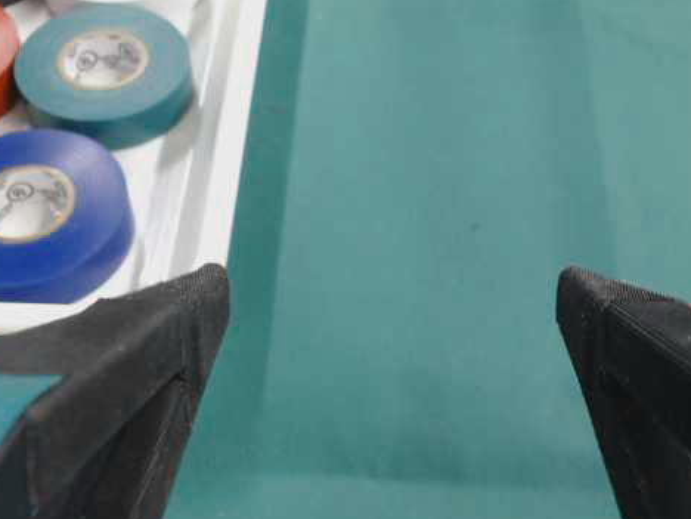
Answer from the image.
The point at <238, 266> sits 36 cm from the camera.
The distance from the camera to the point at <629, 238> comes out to 37 cm.
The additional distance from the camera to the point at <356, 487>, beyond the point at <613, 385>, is 17 cm.
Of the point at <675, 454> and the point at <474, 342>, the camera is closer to the point at <675, 454>.
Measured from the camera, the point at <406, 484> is 31 cm away.
